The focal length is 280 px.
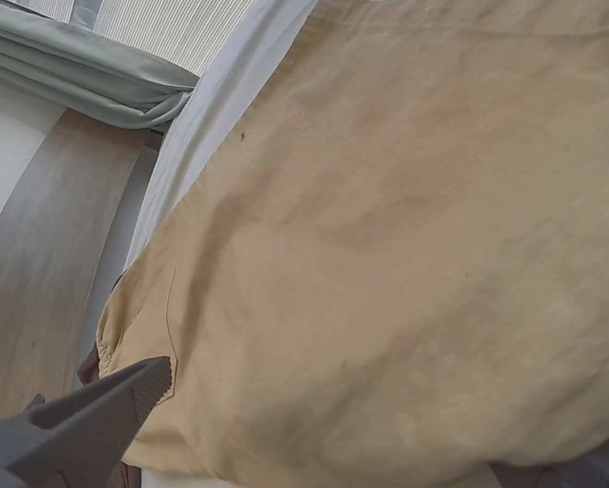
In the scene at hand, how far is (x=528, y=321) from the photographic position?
0.175 ft

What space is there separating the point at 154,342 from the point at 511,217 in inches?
9.83

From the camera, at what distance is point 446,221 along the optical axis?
0.248 ft

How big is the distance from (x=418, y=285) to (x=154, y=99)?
1259 millimetres

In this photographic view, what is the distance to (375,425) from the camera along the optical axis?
7.2 centimetres

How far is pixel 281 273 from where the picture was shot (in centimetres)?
13.1

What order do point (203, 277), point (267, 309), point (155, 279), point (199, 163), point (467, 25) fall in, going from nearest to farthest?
point (467, 25) < point (267, 309) < point (203, 277) < point (155, 279) < point (199, 163)

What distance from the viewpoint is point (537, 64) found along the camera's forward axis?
0.058 meters

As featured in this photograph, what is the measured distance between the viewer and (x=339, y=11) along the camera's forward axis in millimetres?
163

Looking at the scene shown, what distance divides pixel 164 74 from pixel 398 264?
123.5 cm

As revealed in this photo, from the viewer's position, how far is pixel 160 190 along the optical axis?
2.180 ft

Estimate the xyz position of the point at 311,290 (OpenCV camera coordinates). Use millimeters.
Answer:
(3, 19, 112)

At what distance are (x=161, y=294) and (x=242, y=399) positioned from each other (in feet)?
0.543

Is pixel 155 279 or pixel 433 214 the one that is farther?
pixel 155 279

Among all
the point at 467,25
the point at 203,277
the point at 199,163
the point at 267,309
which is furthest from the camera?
the point at 199,163

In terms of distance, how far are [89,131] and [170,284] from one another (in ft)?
3.829

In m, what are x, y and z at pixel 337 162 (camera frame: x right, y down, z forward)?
(0.016, -0.038, 0.127)

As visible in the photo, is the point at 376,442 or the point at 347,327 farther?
the point at 347,327

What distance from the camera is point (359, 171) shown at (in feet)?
0.369

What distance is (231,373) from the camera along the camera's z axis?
0.428 ft

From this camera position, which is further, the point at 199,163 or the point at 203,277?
the point at 199,163

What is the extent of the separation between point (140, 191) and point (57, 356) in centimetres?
66.6

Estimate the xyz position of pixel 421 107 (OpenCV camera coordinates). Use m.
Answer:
(0.044, -0.050, 0.092)
